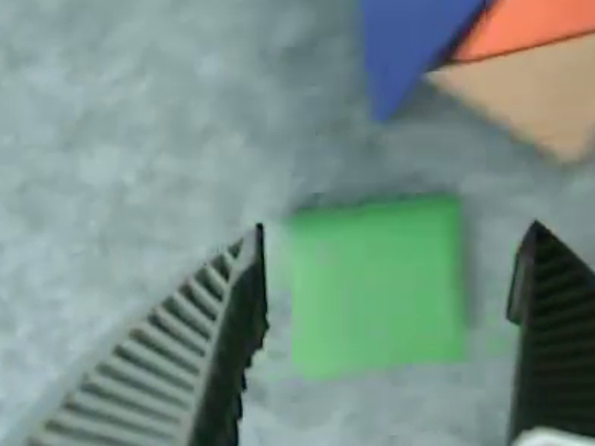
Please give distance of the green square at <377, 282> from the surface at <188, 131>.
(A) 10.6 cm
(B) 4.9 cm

B

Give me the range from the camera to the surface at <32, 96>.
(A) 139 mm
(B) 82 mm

A

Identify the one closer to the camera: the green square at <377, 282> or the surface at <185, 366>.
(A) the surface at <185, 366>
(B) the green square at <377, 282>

A

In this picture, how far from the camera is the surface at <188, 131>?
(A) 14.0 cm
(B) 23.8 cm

A

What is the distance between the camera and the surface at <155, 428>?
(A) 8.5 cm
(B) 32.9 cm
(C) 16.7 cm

A

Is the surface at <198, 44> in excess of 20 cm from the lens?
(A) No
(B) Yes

A

